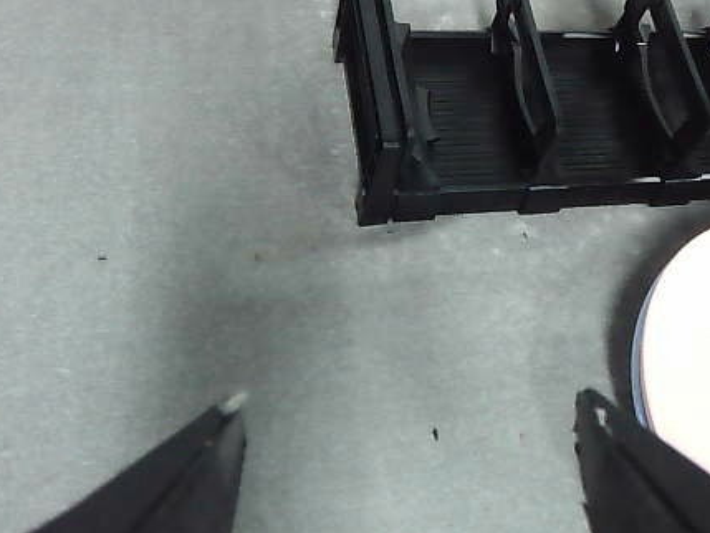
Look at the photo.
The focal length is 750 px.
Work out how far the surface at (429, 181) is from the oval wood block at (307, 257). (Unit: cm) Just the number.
not in the image
